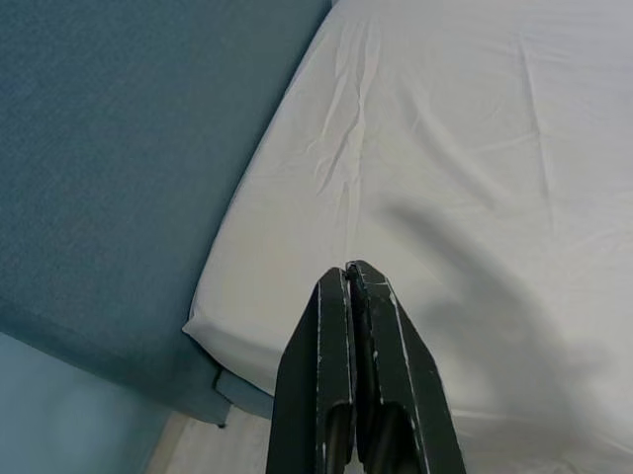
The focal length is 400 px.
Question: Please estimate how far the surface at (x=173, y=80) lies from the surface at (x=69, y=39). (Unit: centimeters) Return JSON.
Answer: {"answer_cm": 12.8}

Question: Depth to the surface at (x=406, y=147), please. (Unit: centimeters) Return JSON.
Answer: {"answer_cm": 58.7}

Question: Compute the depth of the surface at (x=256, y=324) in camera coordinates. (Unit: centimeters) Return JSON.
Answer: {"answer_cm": 46.0}

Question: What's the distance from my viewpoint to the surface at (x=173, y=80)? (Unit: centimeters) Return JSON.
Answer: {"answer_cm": 41.4}

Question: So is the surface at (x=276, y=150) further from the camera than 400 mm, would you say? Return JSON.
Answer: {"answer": true}

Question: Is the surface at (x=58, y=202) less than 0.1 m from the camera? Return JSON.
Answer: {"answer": false}

